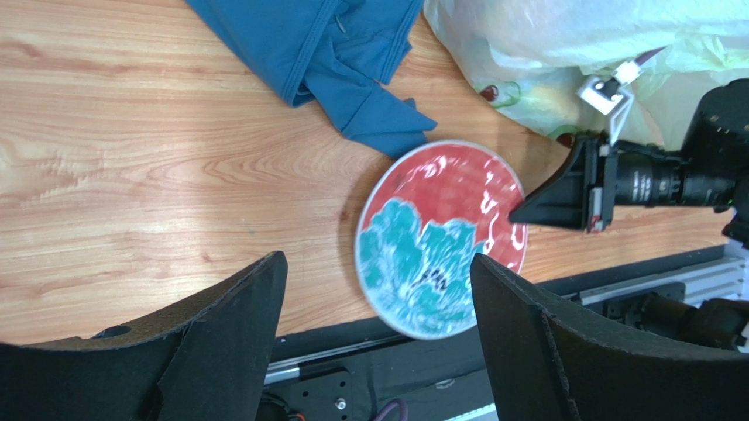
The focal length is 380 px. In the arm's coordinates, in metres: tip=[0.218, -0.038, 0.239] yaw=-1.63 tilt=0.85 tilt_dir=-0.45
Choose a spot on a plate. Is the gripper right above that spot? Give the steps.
Plate: pixel (446, 195)
Where the gripper would land: (282, 207)
Offset right in the image ≈ 0.178 m
Offset up in the image ≈ 0.011 m
Image right, in the arm's axes = (cos(yaw), sin(yaw)) = (cos(-1.63), sin(-1.63)) = (-0.059, -0.998)
Image up, in the arm's axes = (-sin(yaw), cos(yaw)) = (0.998, -0.059)
Move = offset right × image right + offset up × image up = 0.178 × (-0.059, -0.998) + 0.011 × (0.998, -0.059) = (0.000, -0.178) m
Goal = tip + move = (0.218, -0.038) + (0.000, -0.178) = (0.218, -0.216) m
Distance to move = √(0.000² + (-0.178)²) = 0.178 m
Lined up (within 0.02 m)? 0.178 ≥ 0.02, so no
